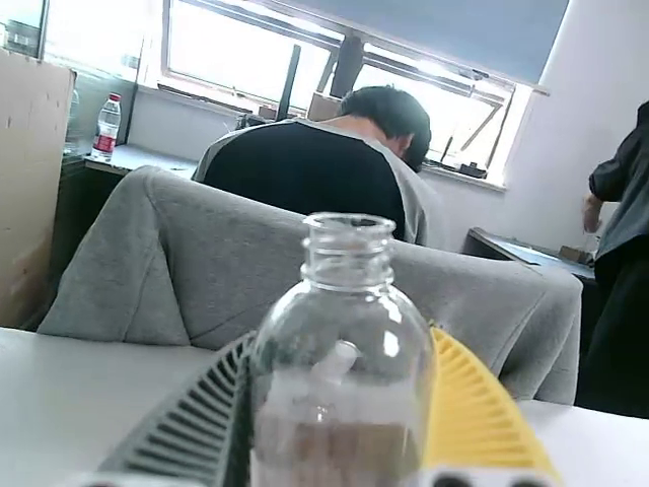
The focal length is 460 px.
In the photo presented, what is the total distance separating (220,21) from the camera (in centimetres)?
242.1

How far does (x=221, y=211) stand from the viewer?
41.3 centimetres

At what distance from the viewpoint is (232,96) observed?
2530mm

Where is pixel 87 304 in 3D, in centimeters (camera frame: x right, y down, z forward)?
(-23.2, 5.8, 44.5)

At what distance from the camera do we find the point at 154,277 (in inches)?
17.29

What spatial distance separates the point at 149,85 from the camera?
242.4 centimetres

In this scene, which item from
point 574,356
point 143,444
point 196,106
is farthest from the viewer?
point 196,106

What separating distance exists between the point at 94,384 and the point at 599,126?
3029 mm

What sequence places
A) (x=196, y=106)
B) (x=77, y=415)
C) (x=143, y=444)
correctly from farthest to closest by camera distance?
1. (x=196, y=106)
2. (x=77, y=415)
3. (x=143, y=444)

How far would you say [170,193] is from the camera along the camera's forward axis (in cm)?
40.2

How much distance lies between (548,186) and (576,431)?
252.9 cm

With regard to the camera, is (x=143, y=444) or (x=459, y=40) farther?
(x=459, y=40)

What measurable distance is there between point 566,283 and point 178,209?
0.408m

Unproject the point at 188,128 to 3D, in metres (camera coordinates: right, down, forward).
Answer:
(-0.742, -0.621, 2.445)

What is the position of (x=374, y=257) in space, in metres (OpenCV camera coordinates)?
(0.010, 0.003, 0.099)

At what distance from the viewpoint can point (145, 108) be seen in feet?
7.889

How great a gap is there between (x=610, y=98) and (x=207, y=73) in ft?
7.551

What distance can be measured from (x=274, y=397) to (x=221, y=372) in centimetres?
1.3

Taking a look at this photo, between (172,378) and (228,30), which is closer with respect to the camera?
(172,378)

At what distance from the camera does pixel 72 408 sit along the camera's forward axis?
0.374 meters

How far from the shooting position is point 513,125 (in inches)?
106.32

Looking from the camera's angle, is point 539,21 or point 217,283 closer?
point 217,283

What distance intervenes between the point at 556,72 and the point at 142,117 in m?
2.292
